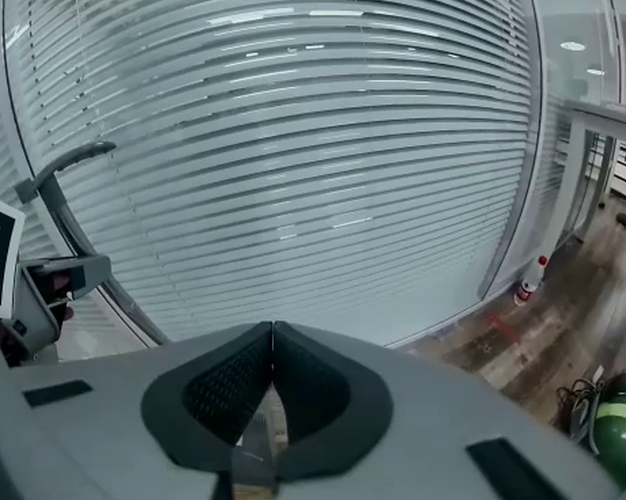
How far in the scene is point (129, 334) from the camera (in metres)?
0.376

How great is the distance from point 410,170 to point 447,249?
9.66 inches

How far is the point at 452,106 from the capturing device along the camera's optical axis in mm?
267

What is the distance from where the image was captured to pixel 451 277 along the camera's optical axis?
20.99 inches

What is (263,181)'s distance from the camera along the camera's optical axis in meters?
0.268

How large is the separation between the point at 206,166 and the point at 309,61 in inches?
7.57

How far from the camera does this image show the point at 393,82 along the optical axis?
0.229 m

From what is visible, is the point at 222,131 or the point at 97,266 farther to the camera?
the point at 222,131

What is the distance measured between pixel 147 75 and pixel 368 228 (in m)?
0.403

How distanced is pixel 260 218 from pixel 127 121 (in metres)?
0.236

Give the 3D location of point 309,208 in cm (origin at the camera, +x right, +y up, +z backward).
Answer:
(-0.4, 6.3, -31.1)

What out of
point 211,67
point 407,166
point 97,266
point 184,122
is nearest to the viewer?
point 97,266

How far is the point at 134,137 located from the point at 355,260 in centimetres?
41.3

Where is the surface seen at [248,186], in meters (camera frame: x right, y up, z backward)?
(-0.089, 0.088, -0.267)

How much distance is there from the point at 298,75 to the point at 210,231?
25.4cm

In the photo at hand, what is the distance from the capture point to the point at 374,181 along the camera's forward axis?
1.022 ft

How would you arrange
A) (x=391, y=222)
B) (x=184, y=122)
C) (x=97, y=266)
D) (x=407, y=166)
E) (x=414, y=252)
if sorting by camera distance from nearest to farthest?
(x=97, y=266) < (x=184, y=122) < (x=407, y=166) < (x=391, y=222) < (x=414, y=252)

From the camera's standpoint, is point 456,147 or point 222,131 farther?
point 456,147

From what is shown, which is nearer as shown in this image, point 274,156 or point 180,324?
point 274,156

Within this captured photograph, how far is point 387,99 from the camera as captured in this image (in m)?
0.242

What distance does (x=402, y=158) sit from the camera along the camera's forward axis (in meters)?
0.300

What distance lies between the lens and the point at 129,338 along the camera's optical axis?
15.09 inches

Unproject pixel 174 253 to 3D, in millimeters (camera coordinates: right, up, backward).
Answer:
(-225, -10, -292)
